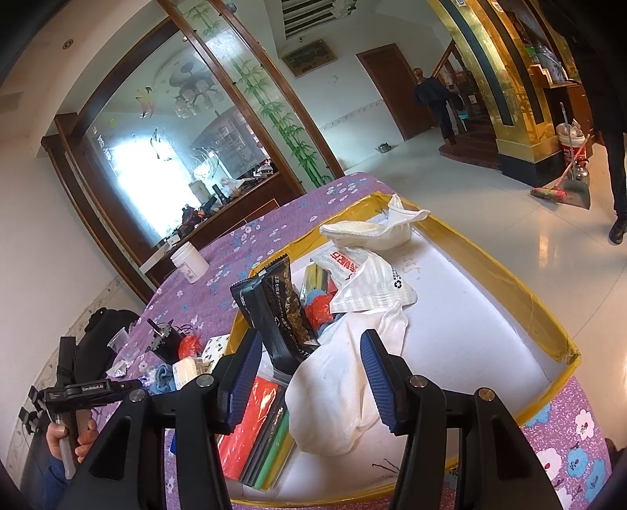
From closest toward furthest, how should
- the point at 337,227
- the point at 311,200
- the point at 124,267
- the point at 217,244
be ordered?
1. the point at 337,227
2. the point at 311,200
3. the point at 217,244
4. the point at 124,267

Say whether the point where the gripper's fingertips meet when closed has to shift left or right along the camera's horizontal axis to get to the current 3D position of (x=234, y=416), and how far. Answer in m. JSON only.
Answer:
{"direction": "left", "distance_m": 0.028}

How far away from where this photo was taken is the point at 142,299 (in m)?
1.64

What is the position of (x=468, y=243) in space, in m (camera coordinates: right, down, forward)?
(0.114, -0.020, 0.145)

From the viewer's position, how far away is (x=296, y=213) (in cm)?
67.8

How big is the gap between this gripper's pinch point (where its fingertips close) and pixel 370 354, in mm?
38

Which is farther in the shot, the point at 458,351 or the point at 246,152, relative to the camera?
the point at 246,152

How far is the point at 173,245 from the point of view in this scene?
1.41 m

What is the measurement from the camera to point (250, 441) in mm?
129

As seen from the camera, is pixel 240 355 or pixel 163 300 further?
pixel 163 300

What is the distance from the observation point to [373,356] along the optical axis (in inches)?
3.85

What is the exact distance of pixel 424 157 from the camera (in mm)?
2802

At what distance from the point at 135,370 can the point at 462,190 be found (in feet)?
7.78

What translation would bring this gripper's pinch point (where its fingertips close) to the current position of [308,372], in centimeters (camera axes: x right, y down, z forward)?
(-0.2, 2.7, 1.3)

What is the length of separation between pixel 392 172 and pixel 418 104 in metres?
1.05

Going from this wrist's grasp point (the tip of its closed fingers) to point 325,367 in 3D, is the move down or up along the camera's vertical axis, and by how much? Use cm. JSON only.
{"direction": "down", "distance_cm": 2.3}

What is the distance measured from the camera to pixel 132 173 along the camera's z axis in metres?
1.32

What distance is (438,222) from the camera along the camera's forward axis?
0.604ft

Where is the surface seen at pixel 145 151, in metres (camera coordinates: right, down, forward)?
(-1.154, -0.839, 1.248)

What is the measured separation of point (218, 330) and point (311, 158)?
4.119 feet

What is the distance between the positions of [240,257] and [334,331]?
0.51m

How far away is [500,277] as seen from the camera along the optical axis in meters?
0.12

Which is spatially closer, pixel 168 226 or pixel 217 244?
pixel 217 244

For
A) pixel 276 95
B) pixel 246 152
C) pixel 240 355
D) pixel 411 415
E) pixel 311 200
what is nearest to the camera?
pixel 411 415

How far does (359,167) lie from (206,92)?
3372mm

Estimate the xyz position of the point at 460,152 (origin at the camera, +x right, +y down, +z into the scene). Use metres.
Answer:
(1.767, -1.384, 2.153)

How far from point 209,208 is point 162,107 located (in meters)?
0.84
